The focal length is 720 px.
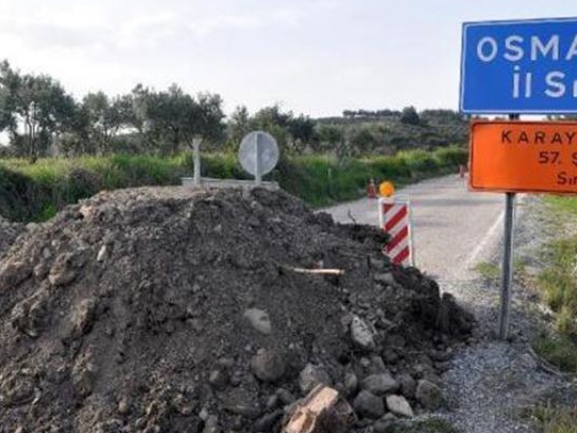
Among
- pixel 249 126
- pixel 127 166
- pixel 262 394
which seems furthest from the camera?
pixel 249 126

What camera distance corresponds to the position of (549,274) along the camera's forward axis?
8702 millimetres

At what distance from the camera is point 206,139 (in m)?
34.0

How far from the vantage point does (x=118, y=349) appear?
4.68 m

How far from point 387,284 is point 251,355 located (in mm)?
1599

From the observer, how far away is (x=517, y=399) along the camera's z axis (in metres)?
4.69

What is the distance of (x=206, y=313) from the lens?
485 centimetres

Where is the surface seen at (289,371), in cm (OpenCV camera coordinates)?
(1, 100, 462)

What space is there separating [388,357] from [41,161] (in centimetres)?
1161

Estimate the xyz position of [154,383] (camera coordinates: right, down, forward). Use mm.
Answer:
(-830, 1033, 4476)

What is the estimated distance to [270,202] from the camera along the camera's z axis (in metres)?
6.82

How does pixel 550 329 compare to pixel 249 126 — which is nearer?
pixel 550 329

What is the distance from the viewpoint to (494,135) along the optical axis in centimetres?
585

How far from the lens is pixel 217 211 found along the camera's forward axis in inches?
224

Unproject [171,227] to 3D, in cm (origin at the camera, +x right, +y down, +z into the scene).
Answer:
(-87, 8, 537)

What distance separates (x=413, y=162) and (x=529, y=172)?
109ft

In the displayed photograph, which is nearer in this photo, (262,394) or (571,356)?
(262,394)

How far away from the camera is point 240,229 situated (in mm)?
5640

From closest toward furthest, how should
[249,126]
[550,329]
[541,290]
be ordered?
[550,329] < [541,290] < [249,126]

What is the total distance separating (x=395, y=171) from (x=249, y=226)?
2866cm

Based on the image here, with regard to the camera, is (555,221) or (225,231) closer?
(225,231)

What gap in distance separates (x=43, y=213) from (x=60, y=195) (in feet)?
1.96

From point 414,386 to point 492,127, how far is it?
232cm
